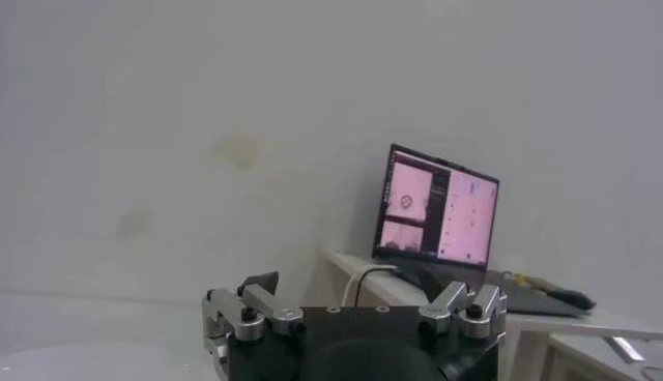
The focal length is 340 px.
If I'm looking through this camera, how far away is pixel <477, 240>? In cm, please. Pixel <477, 240> sits about 87.7 cm away.
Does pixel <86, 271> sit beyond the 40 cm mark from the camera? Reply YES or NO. YES
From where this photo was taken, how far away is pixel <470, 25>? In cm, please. The depth is 90.9 cm.
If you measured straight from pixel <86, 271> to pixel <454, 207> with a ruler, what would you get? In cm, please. Somewhere around 78.5 cm.
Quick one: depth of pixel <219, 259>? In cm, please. About 70.3 cm.
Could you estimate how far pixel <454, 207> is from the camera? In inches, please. 33.1 in.
